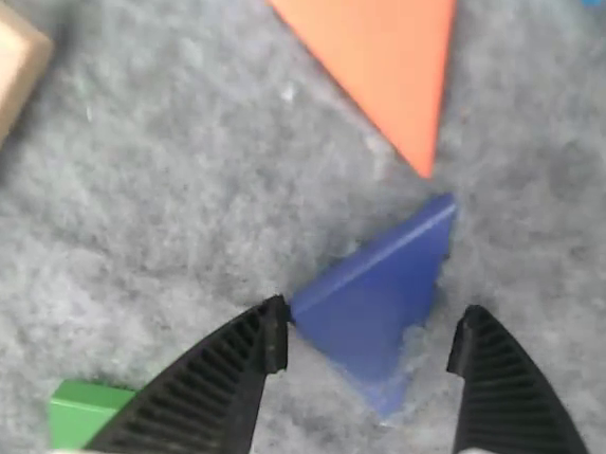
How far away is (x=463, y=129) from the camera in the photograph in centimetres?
11.0

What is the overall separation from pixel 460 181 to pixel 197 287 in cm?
7.1

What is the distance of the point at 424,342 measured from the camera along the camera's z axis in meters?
0.132

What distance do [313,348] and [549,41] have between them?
3.70 inches

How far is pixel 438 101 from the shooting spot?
0.340ft

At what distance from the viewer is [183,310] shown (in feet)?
0.419

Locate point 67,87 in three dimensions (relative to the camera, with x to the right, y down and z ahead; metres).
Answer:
(-0.051, -0.030, 0.106)

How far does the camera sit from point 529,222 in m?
0.119

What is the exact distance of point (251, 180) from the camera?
114 millimetres

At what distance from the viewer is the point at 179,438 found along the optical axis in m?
0.082

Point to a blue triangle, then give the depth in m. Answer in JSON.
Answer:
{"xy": [383, 295], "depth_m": 0.125}

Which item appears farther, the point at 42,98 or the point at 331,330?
the point at 331,330

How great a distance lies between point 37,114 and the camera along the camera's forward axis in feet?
0.357

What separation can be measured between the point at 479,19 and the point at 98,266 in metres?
0.106

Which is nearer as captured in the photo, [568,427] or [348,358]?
[568,427]

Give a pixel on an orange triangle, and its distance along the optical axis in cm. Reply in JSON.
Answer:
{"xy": [377, 52], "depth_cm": 9.9}

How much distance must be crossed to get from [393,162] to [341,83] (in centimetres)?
2.3

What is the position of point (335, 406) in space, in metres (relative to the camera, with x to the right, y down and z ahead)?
(0.010, 0.052, 0.140)

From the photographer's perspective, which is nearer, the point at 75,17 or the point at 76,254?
the point at 75,17
